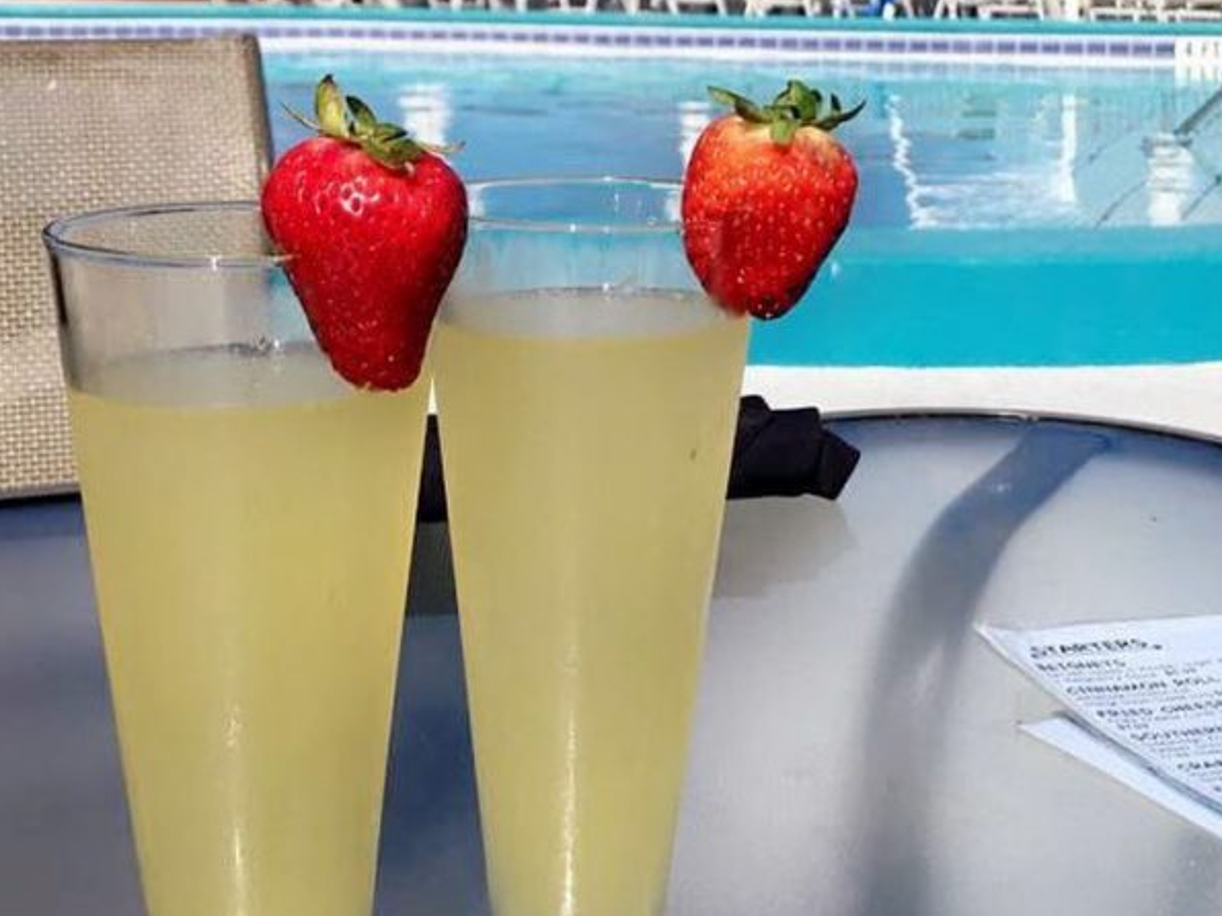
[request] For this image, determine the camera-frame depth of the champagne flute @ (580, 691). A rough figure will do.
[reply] around 62 cm
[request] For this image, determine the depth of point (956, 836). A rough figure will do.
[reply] around 77 cm
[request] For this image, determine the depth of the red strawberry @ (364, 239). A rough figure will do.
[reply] around 57 cm
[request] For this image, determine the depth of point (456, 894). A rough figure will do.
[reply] around 74 cm
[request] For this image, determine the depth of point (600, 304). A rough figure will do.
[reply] around 62 cm
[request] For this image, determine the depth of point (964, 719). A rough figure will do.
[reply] around 85 cm
